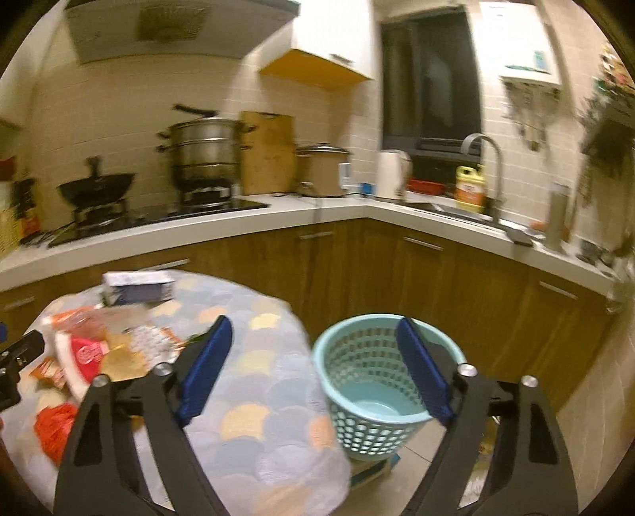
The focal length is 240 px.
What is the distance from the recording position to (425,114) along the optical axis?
1180mm

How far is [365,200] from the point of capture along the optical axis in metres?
1.042

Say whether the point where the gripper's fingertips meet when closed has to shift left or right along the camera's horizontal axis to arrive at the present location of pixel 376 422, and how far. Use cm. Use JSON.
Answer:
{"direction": "right", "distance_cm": 7.5}

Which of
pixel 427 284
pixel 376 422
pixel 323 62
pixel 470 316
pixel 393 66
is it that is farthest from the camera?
pixel 393 66

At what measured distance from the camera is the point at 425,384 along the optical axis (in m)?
0.079

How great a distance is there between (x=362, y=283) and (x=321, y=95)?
1148 millimetres

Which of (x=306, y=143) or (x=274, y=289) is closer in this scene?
(x=274, y=289)

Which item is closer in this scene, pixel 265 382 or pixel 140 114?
pixel 265 382

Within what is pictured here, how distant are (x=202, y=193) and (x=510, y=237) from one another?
3.315 feet

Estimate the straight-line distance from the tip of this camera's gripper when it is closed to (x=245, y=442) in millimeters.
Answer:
167

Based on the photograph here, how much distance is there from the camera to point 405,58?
1.166 meters

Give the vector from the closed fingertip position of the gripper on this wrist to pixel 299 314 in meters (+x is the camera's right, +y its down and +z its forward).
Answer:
(-0.063, 0.165, 0.741)

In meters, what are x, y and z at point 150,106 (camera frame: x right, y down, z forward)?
(-0.731, -0.670, 0.724)

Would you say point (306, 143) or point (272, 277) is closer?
point (272, 277)

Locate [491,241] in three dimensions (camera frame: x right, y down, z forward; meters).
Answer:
(0.498, -0.048, 0.565)

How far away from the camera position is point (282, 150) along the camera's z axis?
1197 millimetres

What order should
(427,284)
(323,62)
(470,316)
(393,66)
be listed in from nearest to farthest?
1. (470,316)
2. (427,284)
3. (323,62)
4. (393,66)

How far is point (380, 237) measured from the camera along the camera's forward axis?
0.909 metres

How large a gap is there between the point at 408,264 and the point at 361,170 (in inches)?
31.13

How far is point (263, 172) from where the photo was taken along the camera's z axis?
115.7 centimetres

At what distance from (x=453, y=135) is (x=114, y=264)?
5.144 feet

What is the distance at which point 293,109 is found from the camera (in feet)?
3.879

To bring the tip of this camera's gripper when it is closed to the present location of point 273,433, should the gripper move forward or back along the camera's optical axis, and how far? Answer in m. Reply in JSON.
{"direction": "forward", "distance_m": 0.067}

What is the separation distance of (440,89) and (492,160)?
22.21 inches

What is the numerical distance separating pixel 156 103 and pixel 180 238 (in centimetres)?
77.7

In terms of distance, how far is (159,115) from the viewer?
77.4cm

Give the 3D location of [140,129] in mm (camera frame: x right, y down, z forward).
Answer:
(-763, -561, 737)
